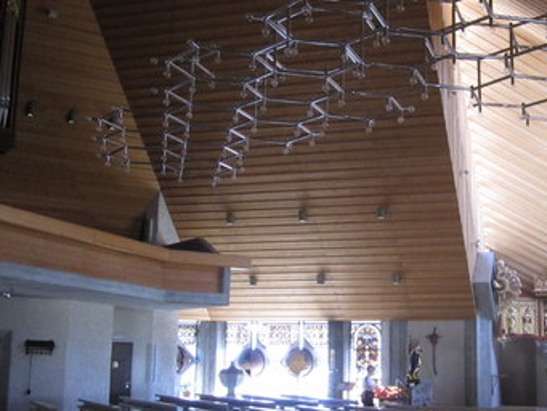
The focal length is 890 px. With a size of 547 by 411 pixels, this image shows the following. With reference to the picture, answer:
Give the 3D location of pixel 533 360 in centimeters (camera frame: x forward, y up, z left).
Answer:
(1637, -291, -488)

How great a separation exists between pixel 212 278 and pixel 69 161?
121 inches

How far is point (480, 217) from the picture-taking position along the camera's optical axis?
1508cm

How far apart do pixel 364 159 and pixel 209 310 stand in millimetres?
5752

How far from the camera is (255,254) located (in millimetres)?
14643

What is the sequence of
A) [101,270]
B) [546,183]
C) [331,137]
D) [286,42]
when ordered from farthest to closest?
[546,183] → [331,137] → [101,270] → [286,42]

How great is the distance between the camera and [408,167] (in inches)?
475

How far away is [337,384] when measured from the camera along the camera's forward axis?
16.2m

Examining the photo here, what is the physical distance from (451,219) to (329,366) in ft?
15.6

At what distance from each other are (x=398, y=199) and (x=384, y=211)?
28 cm

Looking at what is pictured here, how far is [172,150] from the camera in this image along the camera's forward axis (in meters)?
13.0

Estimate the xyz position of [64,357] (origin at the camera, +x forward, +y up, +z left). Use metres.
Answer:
(12.62, -2.09, 2.85)

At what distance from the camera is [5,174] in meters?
13.1

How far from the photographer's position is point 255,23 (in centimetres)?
1119

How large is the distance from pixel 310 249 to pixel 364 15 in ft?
26.0

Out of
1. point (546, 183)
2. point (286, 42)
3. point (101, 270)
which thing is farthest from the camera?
point (546, 183)

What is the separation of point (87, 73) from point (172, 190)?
7.54 ft

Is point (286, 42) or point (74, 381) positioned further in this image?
point (74, 381)

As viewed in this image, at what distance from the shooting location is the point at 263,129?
12448 mm

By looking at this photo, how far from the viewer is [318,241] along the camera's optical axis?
13929 mm

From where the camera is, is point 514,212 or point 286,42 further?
point 514,212

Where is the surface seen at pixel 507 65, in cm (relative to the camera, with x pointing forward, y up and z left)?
(704, 113, -188)
